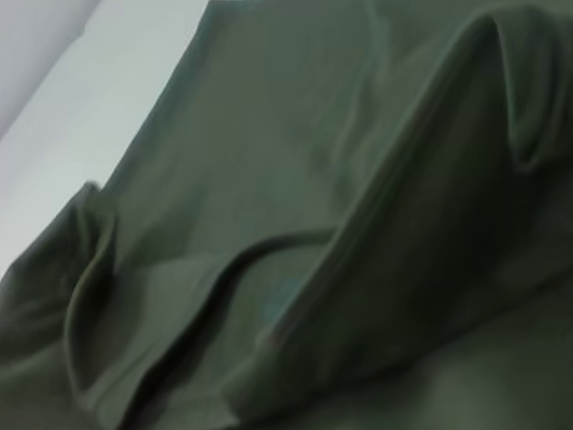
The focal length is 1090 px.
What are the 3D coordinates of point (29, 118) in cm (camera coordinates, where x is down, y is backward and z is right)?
(-9.0, -102.3, -23.9)

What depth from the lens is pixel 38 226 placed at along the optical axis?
0.790 meters

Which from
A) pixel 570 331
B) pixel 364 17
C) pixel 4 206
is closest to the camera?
pixel 570 331

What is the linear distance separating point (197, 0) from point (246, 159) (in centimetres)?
30.1

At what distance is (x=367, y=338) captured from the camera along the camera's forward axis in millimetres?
385

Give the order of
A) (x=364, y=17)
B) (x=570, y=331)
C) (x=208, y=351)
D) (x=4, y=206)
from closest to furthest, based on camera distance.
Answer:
(x=570, y=331) → (x=208, y=351) → (x=364, y=17) → (x=4, y=206)

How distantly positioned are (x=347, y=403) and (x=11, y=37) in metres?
0.783

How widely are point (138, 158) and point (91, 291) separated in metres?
0.142

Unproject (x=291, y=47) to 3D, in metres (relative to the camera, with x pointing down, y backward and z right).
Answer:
(-0.099, -0.645, 0.003)

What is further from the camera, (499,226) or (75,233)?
(75,233)

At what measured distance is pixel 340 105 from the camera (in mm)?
550

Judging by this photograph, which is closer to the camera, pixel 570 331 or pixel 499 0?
pixel 570 331

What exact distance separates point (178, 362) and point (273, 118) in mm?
160

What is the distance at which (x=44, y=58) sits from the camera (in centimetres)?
109.5

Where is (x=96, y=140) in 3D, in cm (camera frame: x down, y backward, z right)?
(-5.6, -82.1, -14.2)

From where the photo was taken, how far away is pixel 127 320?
555mm

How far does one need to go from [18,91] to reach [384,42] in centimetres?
61.3

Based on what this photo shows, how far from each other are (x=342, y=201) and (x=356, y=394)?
0.119 m

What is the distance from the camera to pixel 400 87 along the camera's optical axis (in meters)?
0.512

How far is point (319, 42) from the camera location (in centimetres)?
61.8

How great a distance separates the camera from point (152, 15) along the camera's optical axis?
0.923 meters

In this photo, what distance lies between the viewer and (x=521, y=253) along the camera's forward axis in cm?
36.5
